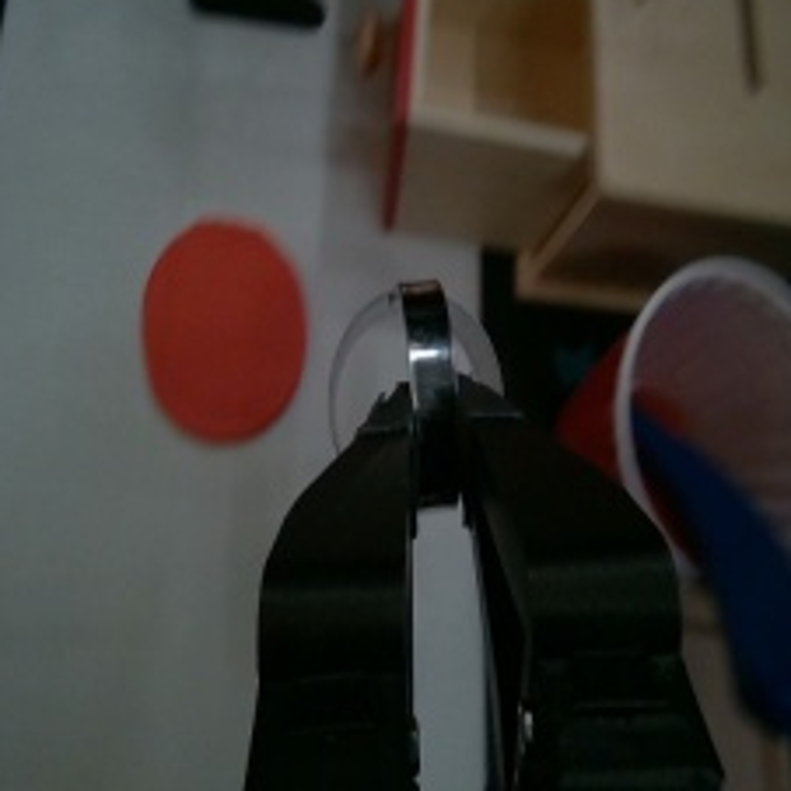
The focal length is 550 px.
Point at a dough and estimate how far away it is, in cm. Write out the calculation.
Location: (229, 327)
Edges: (141, 332), (306, 332)
Size in pixels = 306 − 141 = 165 px
True size ≈ 9.0 cm
Distance = focal length × true size ÷ size in pixels = 550 × 9.0 ÷ 165 = 30.0 cm
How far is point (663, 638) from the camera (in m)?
0.07
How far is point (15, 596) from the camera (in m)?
0.27
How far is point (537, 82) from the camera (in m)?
0.37
